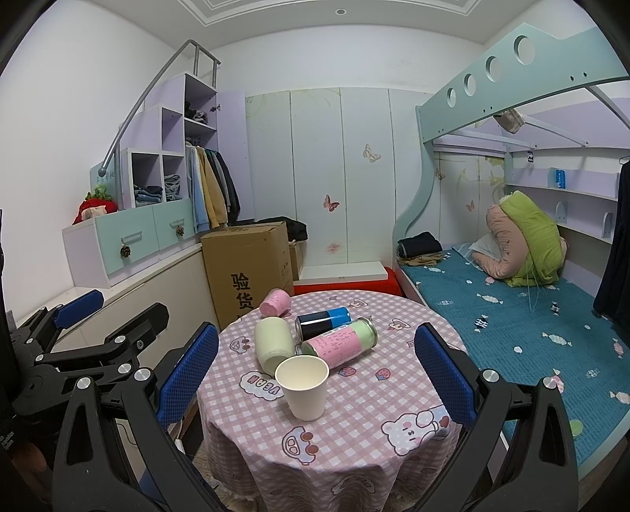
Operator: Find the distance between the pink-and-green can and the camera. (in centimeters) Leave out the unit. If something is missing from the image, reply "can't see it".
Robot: 40.8
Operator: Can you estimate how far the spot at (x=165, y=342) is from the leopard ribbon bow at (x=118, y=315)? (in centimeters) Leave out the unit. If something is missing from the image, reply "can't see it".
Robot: can't see it
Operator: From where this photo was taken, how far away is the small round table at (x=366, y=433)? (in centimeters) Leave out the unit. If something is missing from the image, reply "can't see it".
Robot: 26.9
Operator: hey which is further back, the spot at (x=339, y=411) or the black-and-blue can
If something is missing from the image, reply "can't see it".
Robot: black-and-blue can
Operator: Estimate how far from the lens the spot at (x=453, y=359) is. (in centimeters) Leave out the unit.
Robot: 7.8
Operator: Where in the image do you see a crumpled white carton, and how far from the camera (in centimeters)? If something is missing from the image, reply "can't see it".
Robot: can't see it
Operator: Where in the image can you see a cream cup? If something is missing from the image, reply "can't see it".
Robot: (x=273, y=347)
